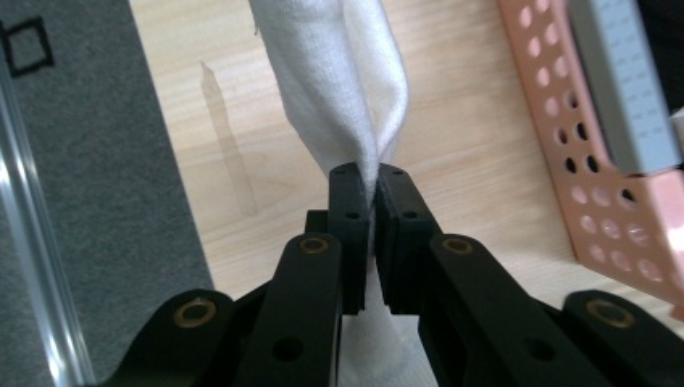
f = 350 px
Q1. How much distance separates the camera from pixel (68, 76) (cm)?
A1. It's roughly 84.1cm from the lens.

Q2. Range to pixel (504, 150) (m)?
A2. I'd say 0.193m.

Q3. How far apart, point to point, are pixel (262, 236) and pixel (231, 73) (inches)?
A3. They're about 3.7in apart.

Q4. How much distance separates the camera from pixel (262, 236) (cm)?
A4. About 19.7cm from the camera.

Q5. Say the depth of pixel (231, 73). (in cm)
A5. 19.5cm.

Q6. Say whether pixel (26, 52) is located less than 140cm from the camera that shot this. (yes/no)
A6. Yes

